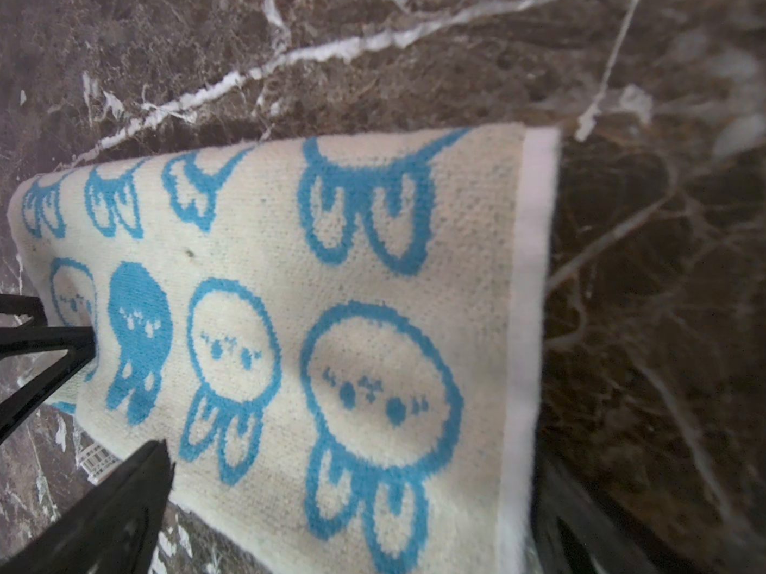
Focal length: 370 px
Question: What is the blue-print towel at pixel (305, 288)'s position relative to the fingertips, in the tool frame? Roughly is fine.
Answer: 11mm to the left, 27mm up and 35mm forward to reach the blue-print towel at pixel (305, 288).

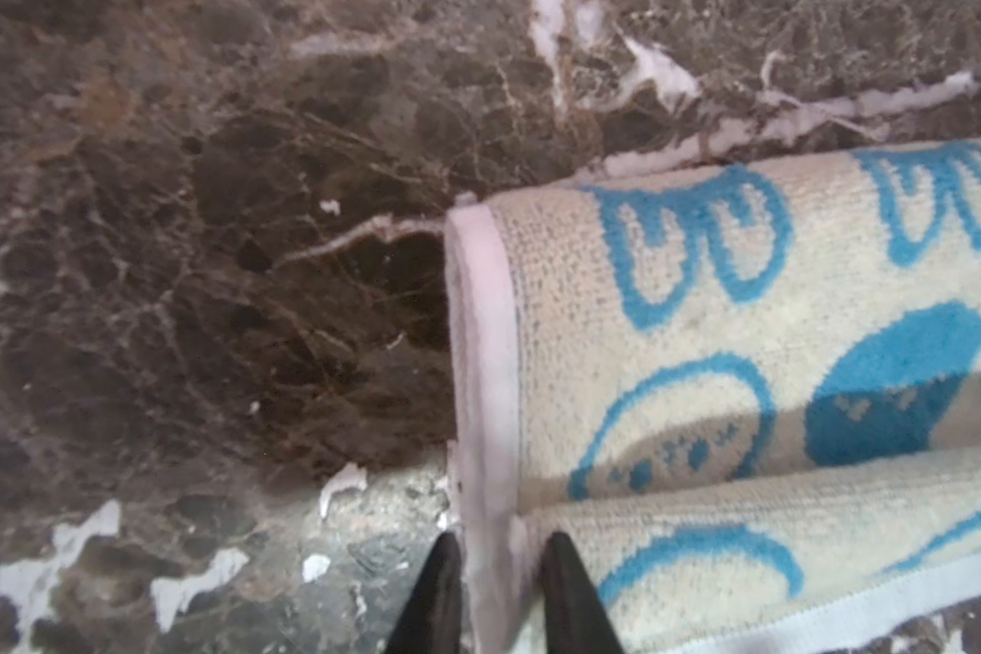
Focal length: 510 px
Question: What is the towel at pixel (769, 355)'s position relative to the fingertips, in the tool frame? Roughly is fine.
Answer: 59mm to the right, 24mm up and 28mm forward to reach the towel at pixel (769, 355).

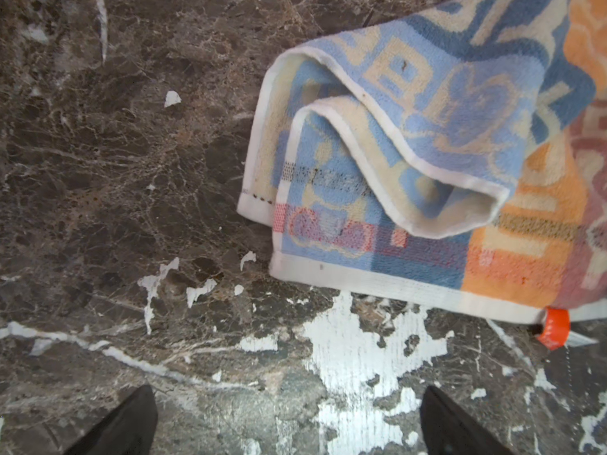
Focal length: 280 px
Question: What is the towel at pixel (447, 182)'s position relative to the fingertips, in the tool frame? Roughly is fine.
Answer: 92mm to the right, 48mm up and 89mm forward to reach the towel at pixel (447, 182).

